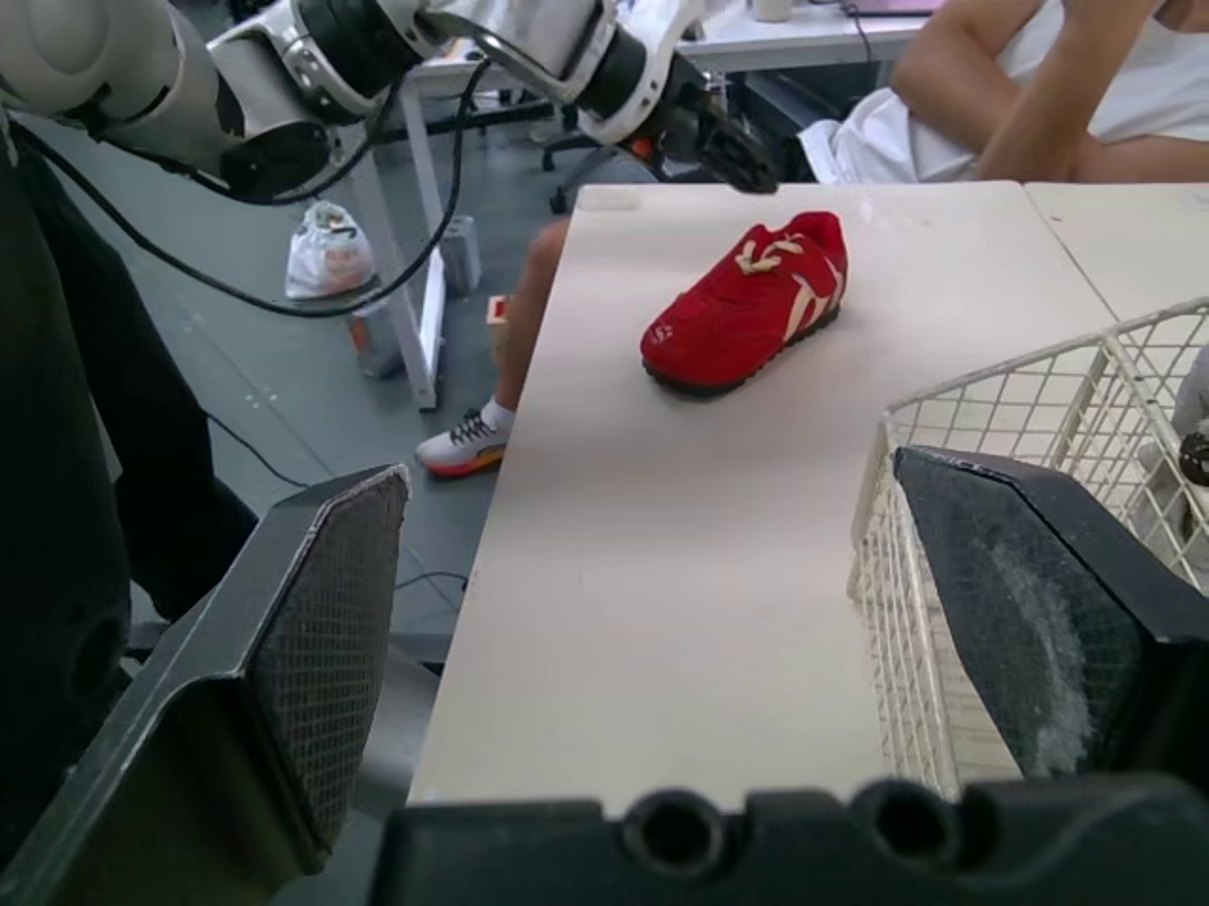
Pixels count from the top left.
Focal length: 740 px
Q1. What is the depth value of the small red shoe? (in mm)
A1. 435 mm

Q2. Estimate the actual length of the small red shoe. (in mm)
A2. 149 mm

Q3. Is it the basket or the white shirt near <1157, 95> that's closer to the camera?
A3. the basket

